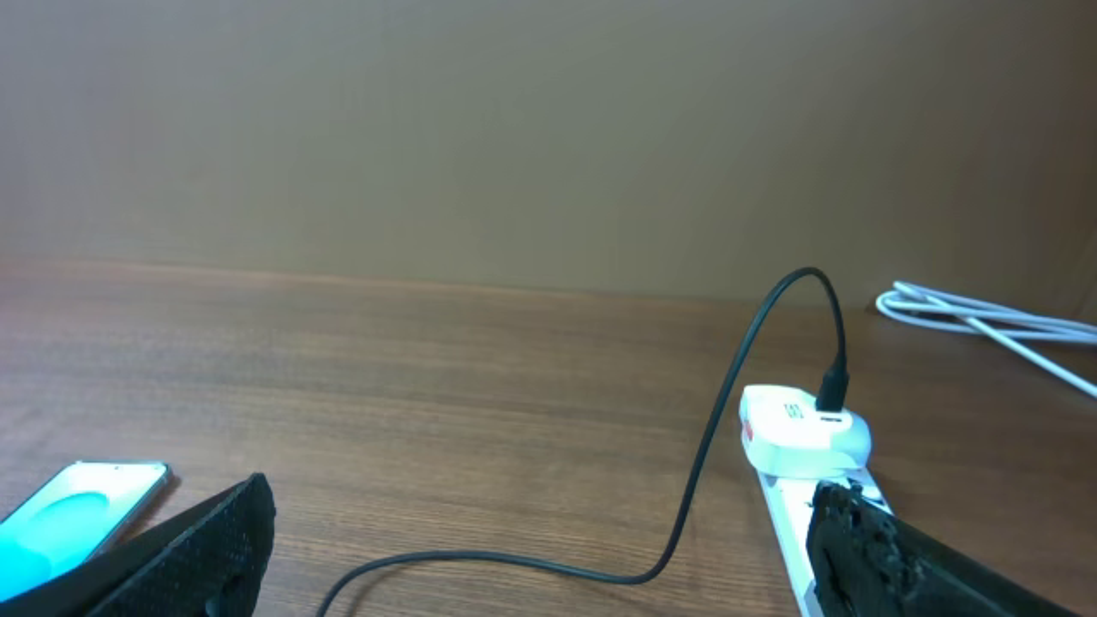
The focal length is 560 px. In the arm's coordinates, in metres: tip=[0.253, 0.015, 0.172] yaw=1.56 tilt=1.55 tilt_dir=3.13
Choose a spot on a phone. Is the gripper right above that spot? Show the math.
Phone: pixel (65, 523)
Going straight down, the gripper lands: below the picture
Gap right in the picture ~ -0.265 m
Gap up in the picture ~ 0.155 m
Picture right, in the arm's axes = (cos(yaw), sin(yaw)) = (cos(1.56), sin(1.56)) = (0.011, 1.000)
Picture up, in the arm's axes = (-sin(yaw), cos(yaw)) = (-1.000, 0.011)
Move = gap right * picture right + gap up * picture up = -0.265 * (0.011, 1.000) + 0.155 * (-1.000, 0.011) = (-0.158, -0.263) m
Goal = tip + move = (0.253, 0.015) + (-0.158, -0.263) = (0.095, -0.248) m
Length of the move = sqrt((-0.158)**2 + (-0.263)**2) = 0.307 m
Lined up (within 0.02 m)? 0.307 >= 0.02, so no
